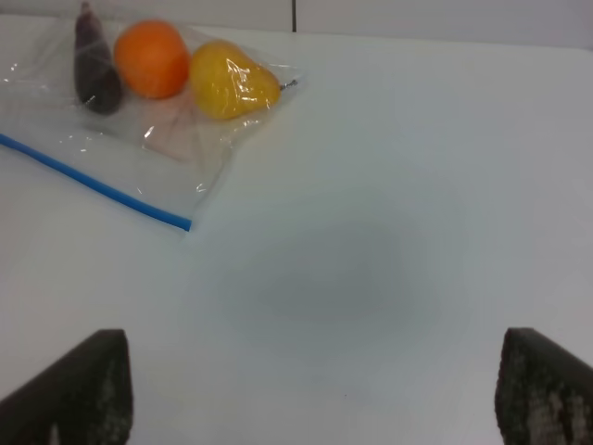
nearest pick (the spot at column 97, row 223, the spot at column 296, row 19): the spot at column 97, row 223
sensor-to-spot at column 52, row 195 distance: 51 cm
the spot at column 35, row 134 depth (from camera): 56 cm
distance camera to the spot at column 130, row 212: 49 cm
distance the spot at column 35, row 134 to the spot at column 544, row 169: 49 cm
